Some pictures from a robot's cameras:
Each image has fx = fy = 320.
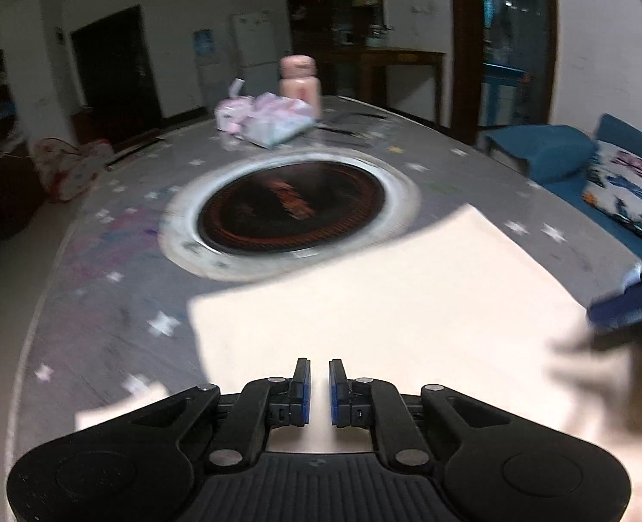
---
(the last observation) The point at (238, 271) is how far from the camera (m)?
0.28
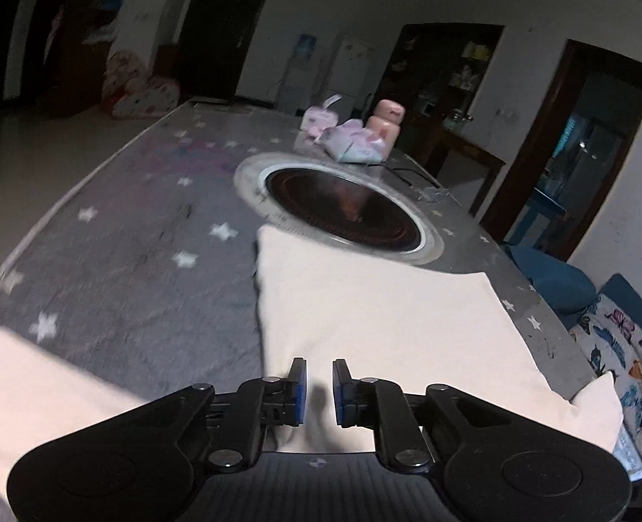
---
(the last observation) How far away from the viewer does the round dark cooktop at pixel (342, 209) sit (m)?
0.44
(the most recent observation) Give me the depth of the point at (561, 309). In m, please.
1.15
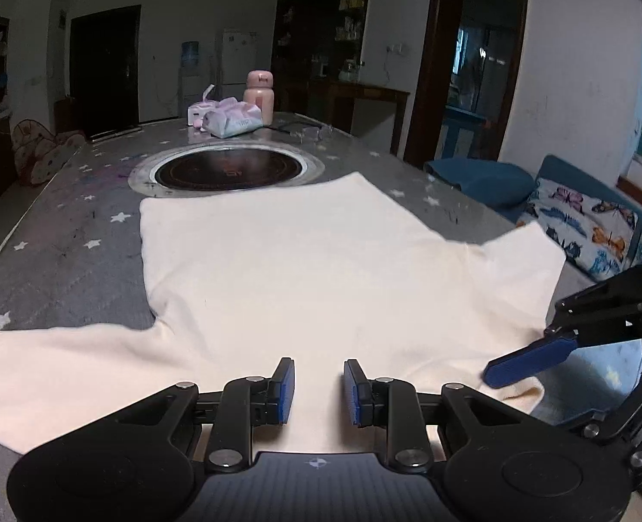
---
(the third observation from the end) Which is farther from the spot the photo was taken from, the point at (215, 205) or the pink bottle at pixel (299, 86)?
pink bottle at pixel (299, 86)
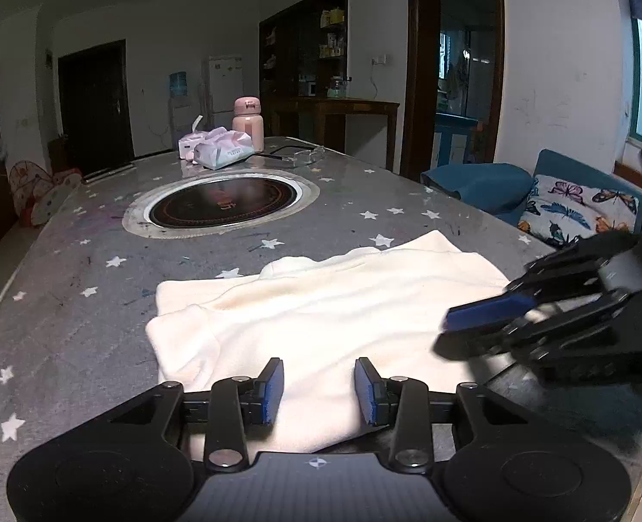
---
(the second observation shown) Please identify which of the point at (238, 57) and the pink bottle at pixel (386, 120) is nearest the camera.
pink bottle at pixel (386, 120)
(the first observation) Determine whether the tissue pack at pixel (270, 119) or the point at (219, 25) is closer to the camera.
tissue pack at pixel (270, 119)
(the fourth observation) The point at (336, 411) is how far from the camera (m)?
0.14
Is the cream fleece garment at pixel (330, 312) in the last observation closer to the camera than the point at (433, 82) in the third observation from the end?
Yep
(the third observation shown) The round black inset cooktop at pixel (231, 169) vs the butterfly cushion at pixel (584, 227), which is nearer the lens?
round black inset cooktop
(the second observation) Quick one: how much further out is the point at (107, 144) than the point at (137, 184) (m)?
1.63
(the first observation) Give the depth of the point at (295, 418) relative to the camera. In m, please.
0.10
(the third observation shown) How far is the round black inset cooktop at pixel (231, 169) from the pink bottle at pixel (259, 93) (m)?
0.36
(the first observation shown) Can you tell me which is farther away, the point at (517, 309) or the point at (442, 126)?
point at (442, 126)
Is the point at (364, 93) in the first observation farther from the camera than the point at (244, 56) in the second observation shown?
Nope
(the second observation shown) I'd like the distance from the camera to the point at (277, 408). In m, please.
0.10
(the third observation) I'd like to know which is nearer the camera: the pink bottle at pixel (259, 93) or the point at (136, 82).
pink bottle at pixel (259, 93)
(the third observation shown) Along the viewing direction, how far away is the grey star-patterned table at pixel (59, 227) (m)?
0.29
